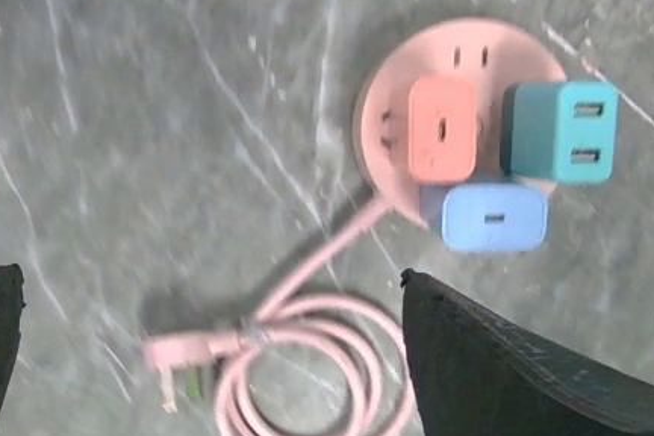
Q1. Reading the photo as a north-up map, which of the round pink socket hub or the blue charger block at column 560, row 146 would you reach first when walking in from its southern edge?
A1. the blue charger block

Q2. Would a line sliding down from the top of the photo reach the blue charger block at column 560, row 146 before the round pink socket hub?
A2. no

Q3. To look directly at the round pink socket hub, should a person facing the camera head-on turn right or left?
A3. left

